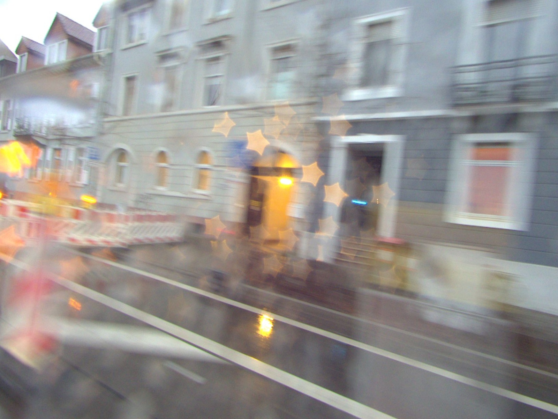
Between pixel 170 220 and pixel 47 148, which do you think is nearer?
pixel 170 220

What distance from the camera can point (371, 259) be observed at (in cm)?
1059

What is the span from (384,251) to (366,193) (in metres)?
3.03

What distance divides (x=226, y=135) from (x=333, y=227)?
5830 millimetres

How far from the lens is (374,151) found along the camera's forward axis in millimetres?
11843

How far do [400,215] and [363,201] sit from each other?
2176mm

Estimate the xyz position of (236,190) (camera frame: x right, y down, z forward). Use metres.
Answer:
(-1.64, -0.69, 13.27)

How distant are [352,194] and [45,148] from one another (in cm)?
2035

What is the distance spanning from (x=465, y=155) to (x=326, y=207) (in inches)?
163

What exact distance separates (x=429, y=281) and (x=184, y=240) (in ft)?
26.9

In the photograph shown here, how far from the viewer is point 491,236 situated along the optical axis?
8842 mm

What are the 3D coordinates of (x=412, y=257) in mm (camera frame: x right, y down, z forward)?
(3508, 1216, 9084)

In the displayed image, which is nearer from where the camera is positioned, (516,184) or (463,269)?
(463,269)

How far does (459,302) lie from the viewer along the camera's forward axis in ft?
19.4

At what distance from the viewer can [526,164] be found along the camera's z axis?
8613 millimetres

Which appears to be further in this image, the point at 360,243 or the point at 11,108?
the point at 11,108

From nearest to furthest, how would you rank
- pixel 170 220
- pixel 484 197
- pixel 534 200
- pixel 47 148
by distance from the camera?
pixel 534 200, pixel 484 197, pixel 170 220, pixel 47 148

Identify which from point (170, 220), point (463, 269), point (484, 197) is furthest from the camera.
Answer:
point (170, 220)

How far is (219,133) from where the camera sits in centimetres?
1399

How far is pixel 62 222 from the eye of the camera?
281cm

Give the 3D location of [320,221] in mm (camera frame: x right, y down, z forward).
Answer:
(1369, 380, 11339)

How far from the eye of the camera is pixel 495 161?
9151 mm

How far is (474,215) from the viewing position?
9315mm
